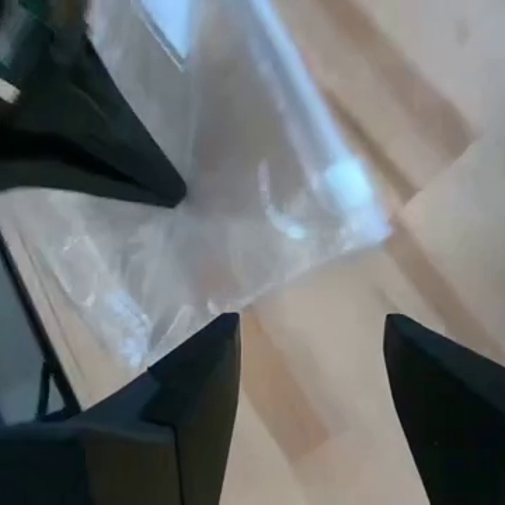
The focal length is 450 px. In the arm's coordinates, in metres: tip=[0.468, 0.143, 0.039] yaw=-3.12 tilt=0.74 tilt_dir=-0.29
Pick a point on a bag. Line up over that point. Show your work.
Bag: pixel (279, 211)
Where the gripper would land: (398, 298)
Gap right in the image ≈ -0.047 m
Gap up in the image ≈ 0.026 m
Image right, in the arm's axes = (cos(yaw), sin(yaw)) = (cos(-3.12), sin(-3.12)) = (-1.000, -0.022)
Image up, in the arm's axes = (-sin(yaw), cos(yaw)) = (0.022, -1.000)
Move = gap right · image right + gap up · image up = -0.047 · (-1.000, -0.022) + 0.026 · (0.022, -1.000) = (0.048, -0.025) m
New position = tip + move = (0.468, 0.143) + (0.048, -0.025) = (0.516, 0.118) m
Distance to move = √(0.048² + (-0.025)²) = 0.054 m
Lined up before moving (within 0.02 m)? 0.054 ≥ 0.02, so no
